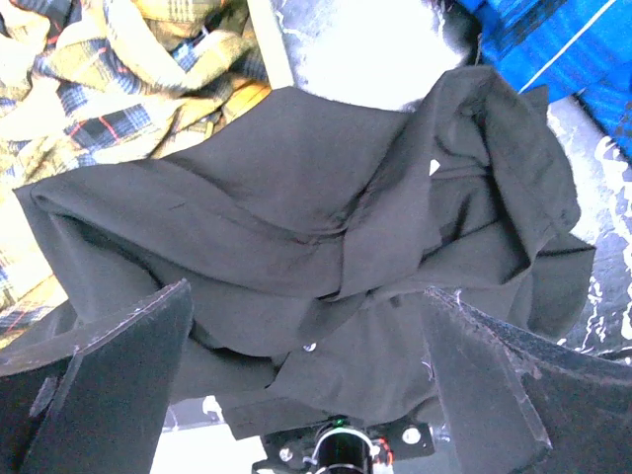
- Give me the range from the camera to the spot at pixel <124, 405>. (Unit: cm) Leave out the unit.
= 9.7
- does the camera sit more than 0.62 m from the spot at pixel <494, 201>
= No.
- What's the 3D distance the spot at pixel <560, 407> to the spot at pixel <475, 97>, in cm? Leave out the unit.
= 25.3
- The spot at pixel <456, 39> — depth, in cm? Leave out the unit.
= 32.2
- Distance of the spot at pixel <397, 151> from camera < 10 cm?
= No.
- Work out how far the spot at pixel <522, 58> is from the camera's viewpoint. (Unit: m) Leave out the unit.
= 0.274
